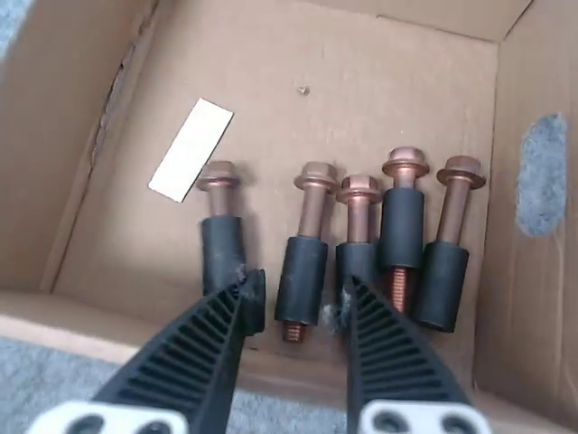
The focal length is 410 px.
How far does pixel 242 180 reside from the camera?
18.8cm

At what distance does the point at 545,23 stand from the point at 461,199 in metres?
0.086

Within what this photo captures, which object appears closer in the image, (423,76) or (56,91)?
(56,91)

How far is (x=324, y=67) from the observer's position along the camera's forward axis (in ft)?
0.675

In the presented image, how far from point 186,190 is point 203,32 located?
0.277ft

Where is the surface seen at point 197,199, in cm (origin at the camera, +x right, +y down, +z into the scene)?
(-4.5, -0.8, 18.4)

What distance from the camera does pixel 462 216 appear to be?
0.592 ft

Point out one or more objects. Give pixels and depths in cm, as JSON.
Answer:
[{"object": "cardboard box", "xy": [406, 81], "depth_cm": 20.7}, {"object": "white label", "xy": [191, 149], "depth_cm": 18.8}]

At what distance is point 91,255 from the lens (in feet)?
0.573

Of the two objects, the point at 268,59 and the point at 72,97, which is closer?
the point at 72,97

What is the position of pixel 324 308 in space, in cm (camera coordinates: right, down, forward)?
(1.2, 3.9, 17.5)

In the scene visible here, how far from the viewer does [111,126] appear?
188 millimetres

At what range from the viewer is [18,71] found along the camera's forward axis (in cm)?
13.5

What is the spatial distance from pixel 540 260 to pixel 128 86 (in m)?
0.191

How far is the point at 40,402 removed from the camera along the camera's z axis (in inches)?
6.35

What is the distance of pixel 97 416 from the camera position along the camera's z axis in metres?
0.071

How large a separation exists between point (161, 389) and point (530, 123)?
175mm

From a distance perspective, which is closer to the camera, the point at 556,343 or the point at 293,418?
the point at 556,343
